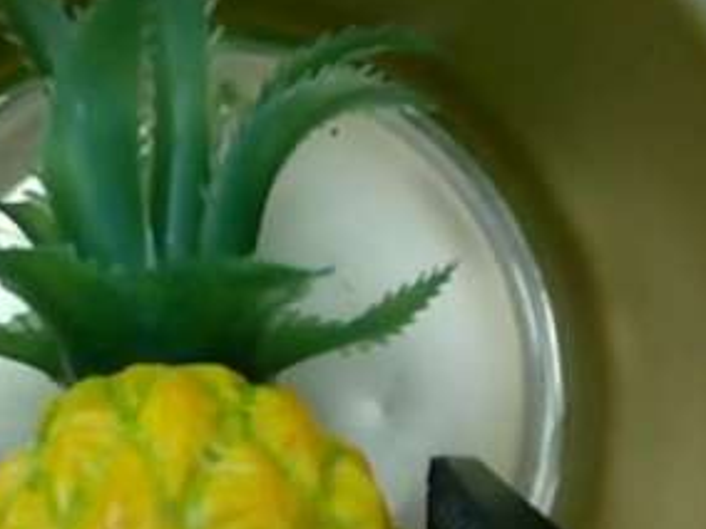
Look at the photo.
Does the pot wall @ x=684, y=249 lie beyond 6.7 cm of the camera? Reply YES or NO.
YES
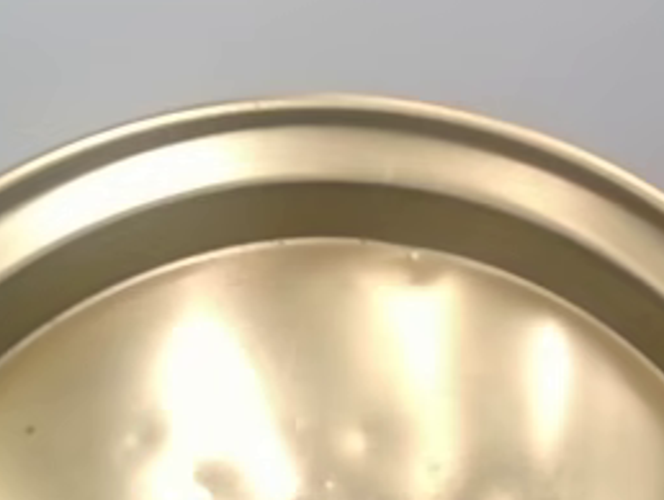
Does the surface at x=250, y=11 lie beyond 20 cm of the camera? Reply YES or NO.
YES
